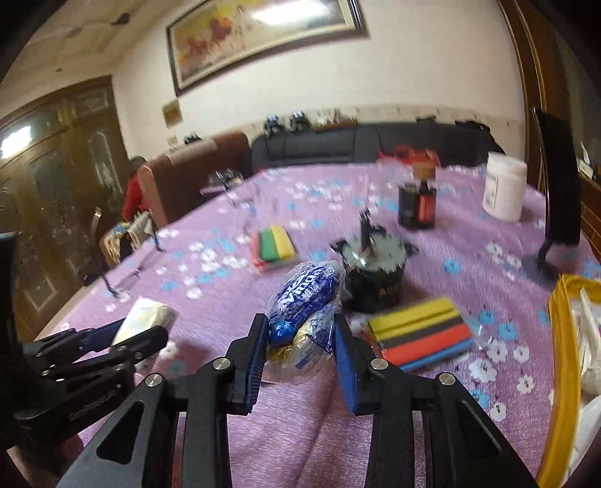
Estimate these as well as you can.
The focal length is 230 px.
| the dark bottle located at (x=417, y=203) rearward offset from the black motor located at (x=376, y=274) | 10 centimeters |
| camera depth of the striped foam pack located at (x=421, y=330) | 15 centimeters |
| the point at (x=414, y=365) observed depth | 13 centimeters |
